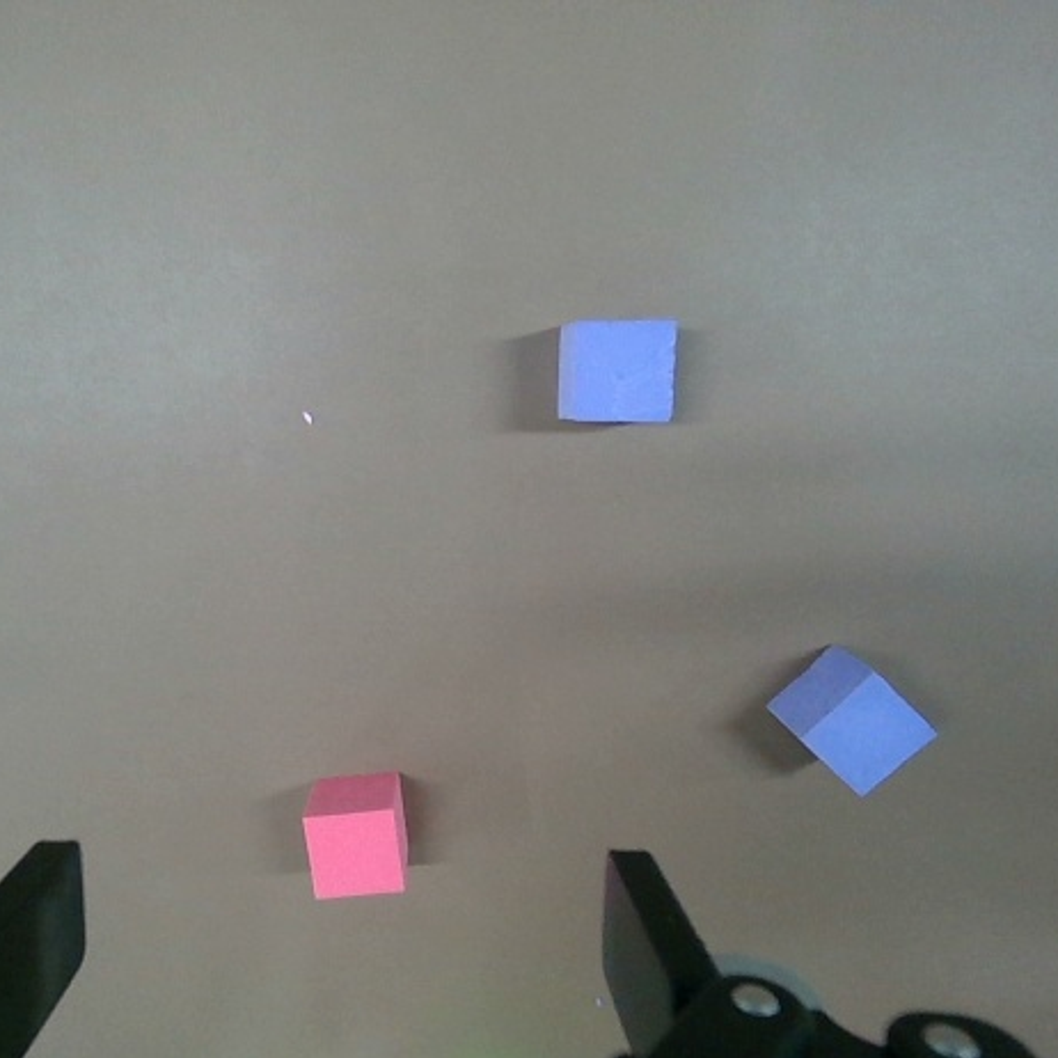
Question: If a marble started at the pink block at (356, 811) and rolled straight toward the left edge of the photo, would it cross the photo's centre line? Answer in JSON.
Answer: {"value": "no"}

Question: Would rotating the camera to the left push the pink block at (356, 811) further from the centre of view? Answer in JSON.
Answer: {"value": "no"}

